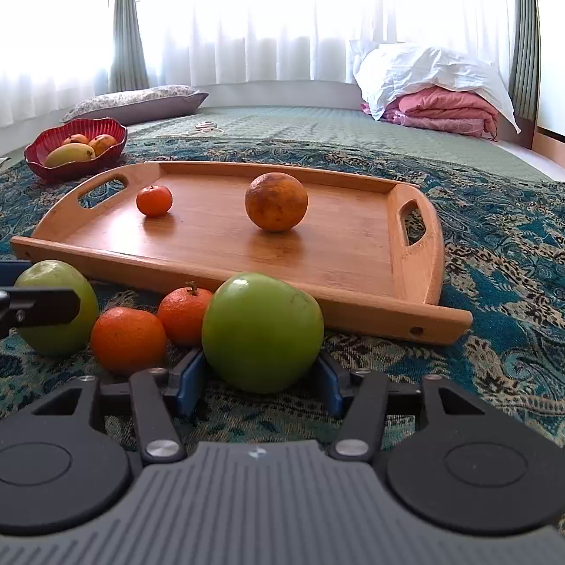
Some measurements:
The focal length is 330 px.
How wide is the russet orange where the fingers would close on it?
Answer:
5 centimetres.
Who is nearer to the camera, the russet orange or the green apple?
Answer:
The green apple.
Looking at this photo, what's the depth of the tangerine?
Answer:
30 centimetres.
